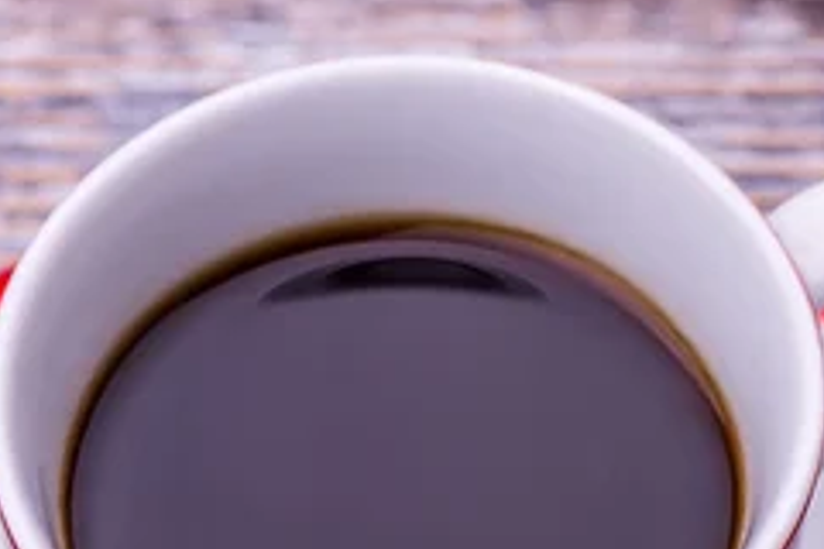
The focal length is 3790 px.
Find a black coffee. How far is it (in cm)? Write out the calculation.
Location: (399, 475)
Endpoints: (70, 495), (729, 461)
Apparent size = √((729 − 70)² + (495 − 461)²) = 660 px
Real size ≈ 6.4 cm
Distance = focal length × real size / apparent size = 3790 × 6.4 / 660 = 36.8 cm
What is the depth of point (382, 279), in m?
0.383
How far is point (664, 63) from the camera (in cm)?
47.9
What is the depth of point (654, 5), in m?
0.485
